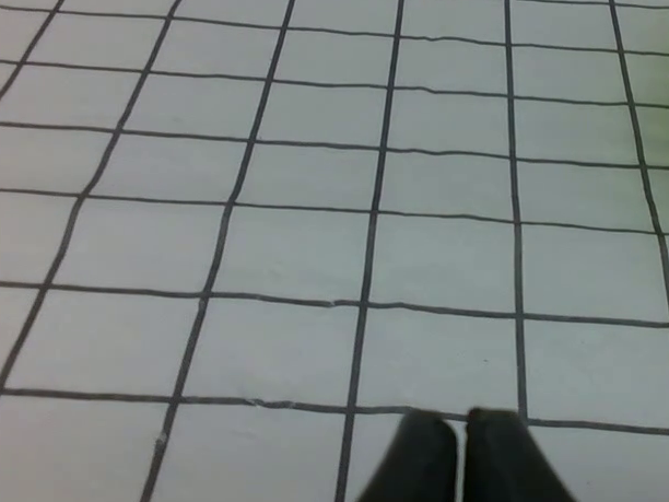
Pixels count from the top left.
Question: Pixel x=550, y=491 and pixel x=40, y=289: which is further from the camera? Answer in a sentence.
Answer: Of pixel x=550, y=491 and pixel x=40, y=289, the one farther from the camera is pixel x=40, y=289.

Question: What's the depth of pixel x=483, y=453 in this frame? Tell me briefly.
Answer: Pixel x=483, y=453 lies at roughly 10.4 centimetres from the camera.

Question: What distance separates pixel x=421, y=160 from the camera? Tell me briefly.
Answer: Pixel x=421, y=160 is at a depth of 35.4 centimetres.

Question: hey which is further back, pixel x=115, y=208 or pixel x=615, y=15
Answer in a sentence.
Answer: Checking pixel x=115, y=208 against pixel x=615, y=15, the farther from the camera turns out to be pixel x=615, y=15.

Question: How much distance separates the camera from pixel x=72, y=432? Answer in a sentence.
Answer: From the look of it, pixel x=72, y=432 is 26.7 centimetres from the camera.

